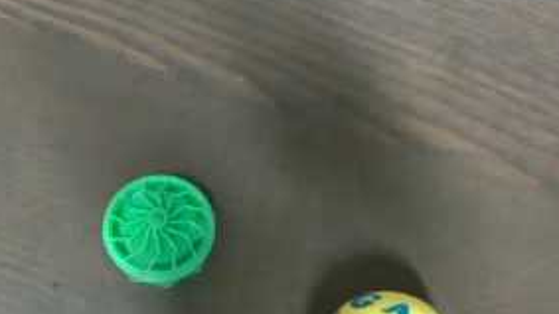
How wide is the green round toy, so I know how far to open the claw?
51 millimeters.
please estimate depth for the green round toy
303 millimeters.
